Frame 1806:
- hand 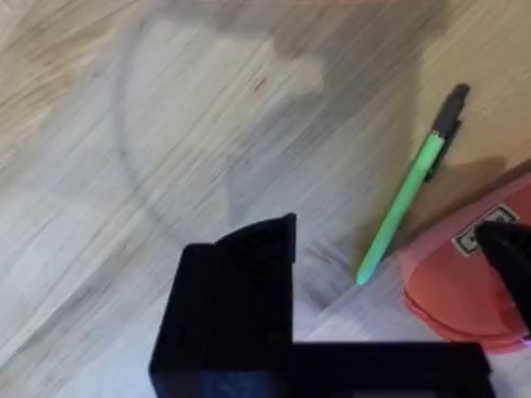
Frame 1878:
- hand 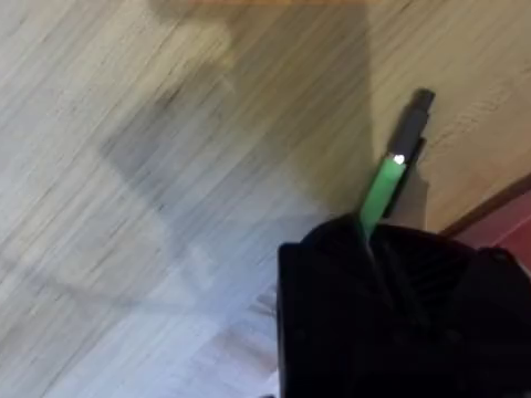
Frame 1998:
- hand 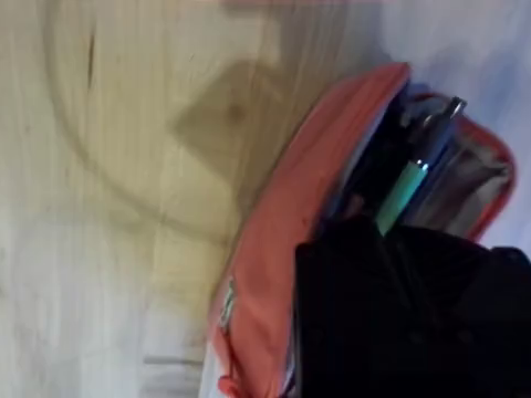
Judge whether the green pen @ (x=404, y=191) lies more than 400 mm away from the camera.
no
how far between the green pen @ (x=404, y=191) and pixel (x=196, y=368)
219 mm
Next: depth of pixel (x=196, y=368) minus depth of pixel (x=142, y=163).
61 mm
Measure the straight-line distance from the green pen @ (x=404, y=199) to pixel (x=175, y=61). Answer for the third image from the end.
170 mm
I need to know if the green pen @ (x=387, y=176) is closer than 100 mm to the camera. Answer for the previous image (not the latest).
no
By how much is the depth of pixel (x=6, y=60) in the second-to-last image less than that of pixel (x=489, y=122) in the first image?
93 mm
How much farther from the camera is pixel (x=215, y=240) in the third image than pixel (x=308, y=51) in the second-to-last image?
104 mm
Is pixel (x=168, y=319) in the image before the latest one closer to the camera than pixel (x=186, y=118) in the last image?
yes
